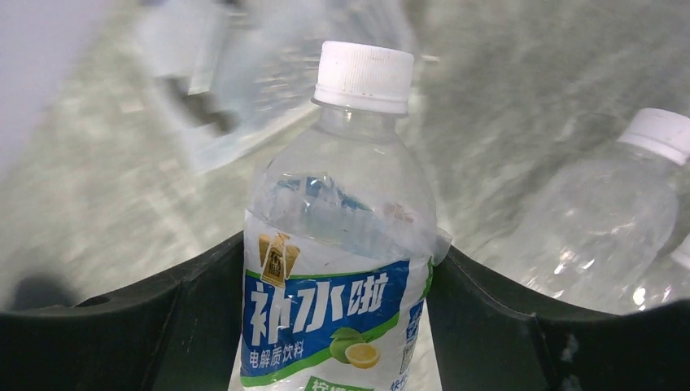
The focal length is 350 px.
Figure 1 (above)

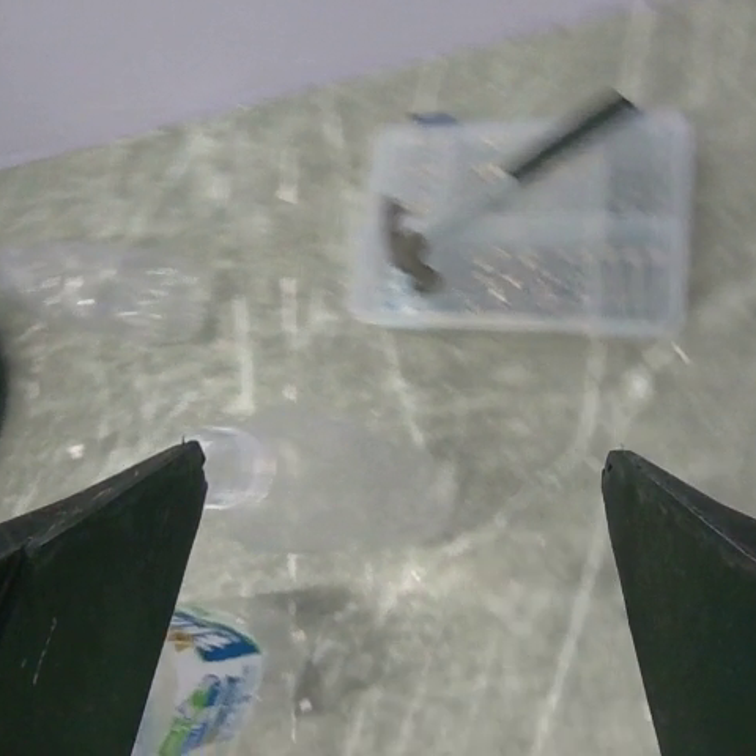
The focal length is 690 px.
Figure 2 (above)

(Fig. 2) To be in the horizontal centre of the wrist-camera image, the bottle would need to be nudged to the right.
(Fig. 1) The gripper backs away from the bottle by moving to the left.
